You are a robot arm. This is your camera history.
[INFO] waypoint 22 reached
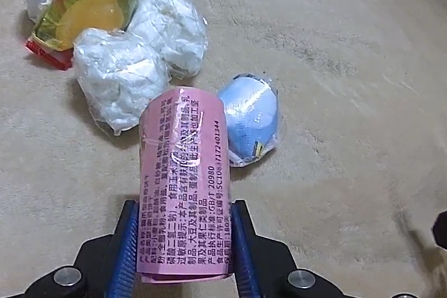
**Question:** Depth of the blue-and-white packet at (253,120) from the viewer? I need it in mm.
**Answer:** 202 millimeters

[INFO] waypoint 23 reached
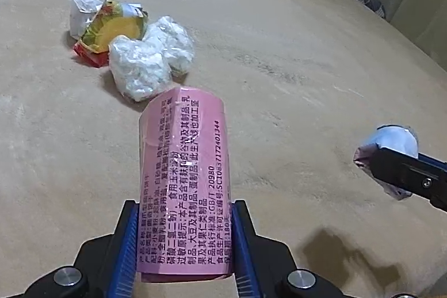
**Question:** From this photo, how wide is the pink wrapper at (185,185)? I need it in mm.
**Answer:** 28 millimeters

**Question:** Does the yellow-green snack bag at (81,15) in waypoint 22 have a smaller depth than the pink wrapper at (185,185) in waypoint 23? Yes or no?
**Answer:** no

